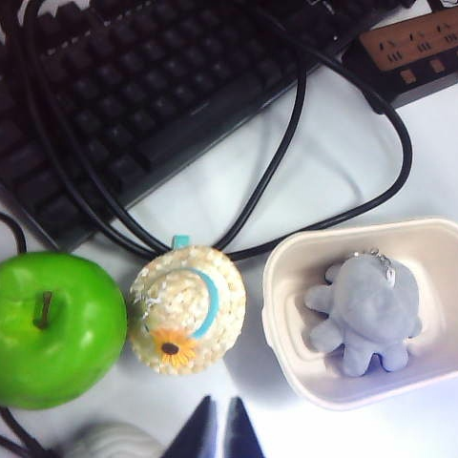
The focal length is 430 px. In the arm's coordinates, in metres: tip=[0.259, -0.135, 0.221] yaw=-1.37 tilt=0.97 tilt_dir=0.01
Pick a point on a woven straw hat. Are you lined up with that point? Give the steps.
Woven straw hat: at (187, 307)
Where the gripper would land, going straight down: (162, 421)
Gap right in the picture ≈ 0.002 m
Gap up in the picture ≈ 0.055 m
Picture right, in the arm's axes = (cos(yaw), sin(yaw)) = (cos(-1.37), sin(-1.37)) = (0.199, -0.980)
Picture up, in the arm's axes = (-sin(yaw), cos(yaw)) = (0.980, 0.199)
Move = gap right × picture right + gap up × picture up = 0.002 × (0.199, -0.980) + 0.055 × (0.980, 0.199) = (0.054, 0.009) m
Goal = tip + move = (0.259, -0.135) + (0.054, 0.009) = (0.313, -0.126) m
Distance to move = √(0.054² + 0.009²) = 0.055 m
Lined up (within 0.02 m)? 0.055 ≥ 0.02, so no
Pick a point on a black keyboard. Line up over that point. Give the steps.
Black keyboard: at (141, 87)
Where the gripper would land, going straight down: (162, 421)
Gap right in the picture ≈ -0.042 m
Gap up in the picture ≈ 0.211 m
Picture right, in the arm's axes = (cos(yaw), sin(yaw)) = (cos(-1.37), sin(-1.37)) = (0.199, -0.980)
Picture up, in the arm's axes = (-sin(yaw), cos(yaw)) = (0.980, 0.199)
Move = gap right × picture right + gap up × picture up = -0.042 × (0.199, -0.980) + 0.211 × (0.980, 0.199) = (0.198, 0.083) m
Goal = tip + move = (0.259, -0.135) + (0.198, 0.083) = (0.457, -0.052) m
Distance to move = √(0.198² + 0.083²) = 0.215 m
Lined up already (within 0.02 m)? 0.215 ≥ 0.02, so no
